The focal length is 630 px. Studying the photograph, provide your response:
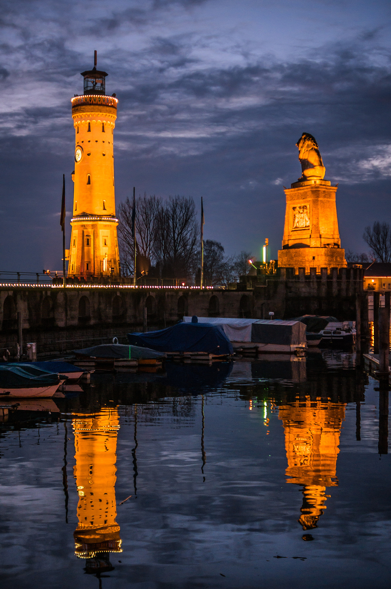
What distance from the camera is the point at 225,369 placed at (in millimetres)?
43156

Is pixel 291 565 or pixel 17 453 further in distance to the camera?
pixel 17 453

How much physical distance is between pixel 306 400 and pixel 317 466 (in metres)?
12.4

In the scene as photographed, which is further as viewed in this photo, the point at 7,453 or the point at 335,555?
the point at 7,453

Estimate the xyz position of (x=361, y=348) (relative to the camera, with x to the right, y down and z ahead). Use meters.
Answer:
(15.47, 4.98, 58.25)

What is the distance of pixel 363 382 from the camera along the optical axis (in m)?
36.6

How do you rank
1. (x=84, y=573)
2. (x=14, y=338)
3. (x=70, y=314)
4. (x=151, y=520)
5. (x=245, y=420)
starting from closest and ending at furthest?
(x=84, y=573) < (x=151, y=520) < (x=245, y=420) < (x=14, y=338) < (x=70, y=314)

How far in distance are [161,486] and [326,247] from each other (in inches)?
2607

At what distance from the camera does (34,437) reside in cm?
2172

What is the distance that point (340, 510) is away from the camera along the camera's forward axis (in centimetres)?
1452

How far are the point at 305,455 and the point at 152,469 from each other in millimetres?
4969

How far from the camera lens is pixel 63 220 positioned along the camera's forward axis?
53.4 meters

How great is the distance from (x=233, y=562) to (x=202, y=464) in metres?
6.51

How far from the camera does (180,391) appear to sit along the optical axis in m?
33.3

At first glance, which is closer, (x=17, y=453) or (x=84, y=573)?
(x=84, y=573)

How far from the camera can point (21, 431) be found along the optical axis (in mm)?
22734

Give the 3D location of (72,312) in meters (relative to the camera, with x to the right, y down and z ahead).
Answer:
(-11.31, 1.68, 57.59)

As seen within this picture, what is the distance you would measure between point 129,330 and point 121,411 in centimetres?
3980

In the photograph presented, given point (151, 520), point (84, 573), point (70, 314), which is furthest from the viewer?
point (70, 314)

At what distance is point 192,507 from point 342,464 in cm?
568

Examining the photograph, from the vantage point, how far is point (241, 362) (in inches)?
1896

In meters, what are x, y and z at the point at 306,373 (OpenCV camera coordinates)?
(7.29, 5.15, 41.06)

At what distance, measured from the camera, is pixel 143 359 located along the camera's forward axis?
42.2 meters
